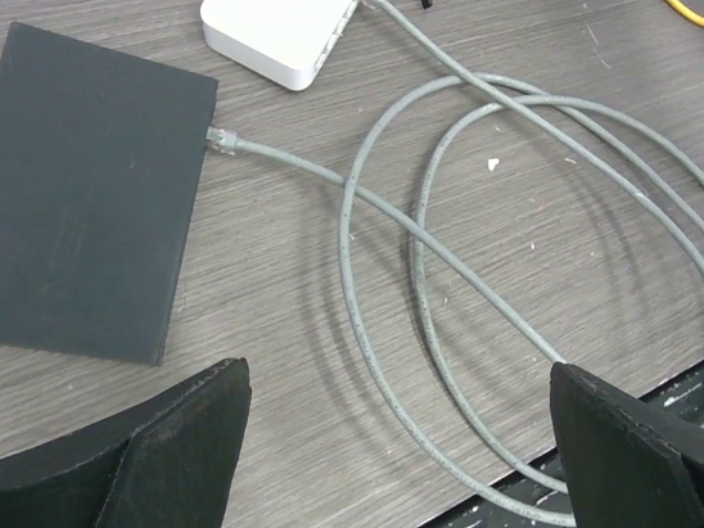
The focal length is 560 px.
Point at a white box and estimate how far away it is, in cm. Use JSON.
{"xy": [274, 35], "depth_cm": 31.4}
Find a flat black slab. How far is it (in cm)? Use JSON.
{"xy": [67, 199], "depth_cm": 26.8}
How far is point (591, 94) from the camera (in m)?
0.423
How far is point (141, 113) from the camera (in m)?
0.286
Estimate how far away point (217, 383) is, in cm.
12.5
